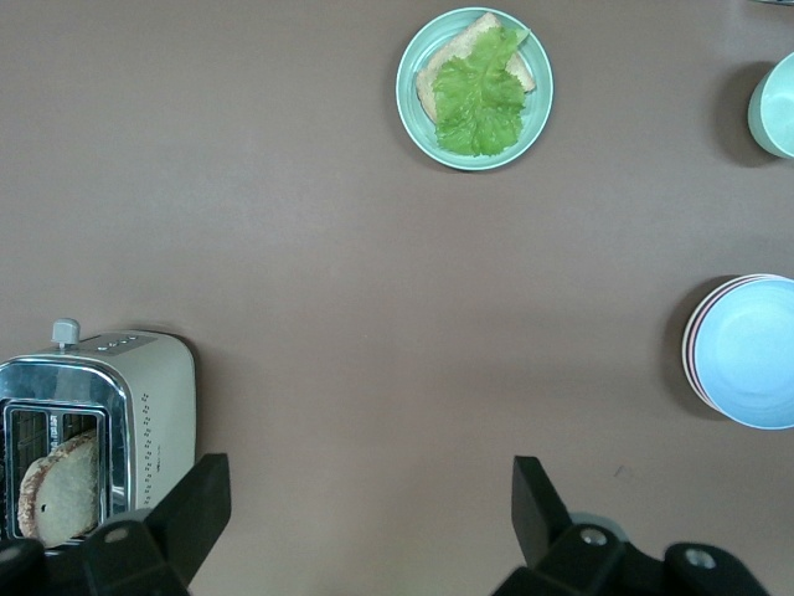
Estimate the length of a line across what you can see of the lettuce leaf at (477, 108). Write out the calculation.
Physical size ≈ 14.3 cm
Edges: (475, 154), (482, 34)
Size in pixels = sqrt((482 - 475)^2 + (154 - 34)^2) = 120 px
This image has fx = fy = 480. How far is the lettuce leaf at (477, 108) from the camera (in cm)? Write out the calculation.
Distance = focal length * physical size / size in pixels = 480 * 14.3 / 120 = 57.2 cm
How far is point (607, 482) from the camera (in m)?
0.679
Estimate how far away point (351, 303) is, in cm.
65.0
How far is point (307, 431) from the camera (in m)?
0.667
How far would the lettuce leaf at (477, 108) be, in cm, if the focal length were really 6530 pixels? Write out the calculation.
Distance = focal length * physical size / size in pixels = 6530 * 14.3 / 120 = 778.2 cm
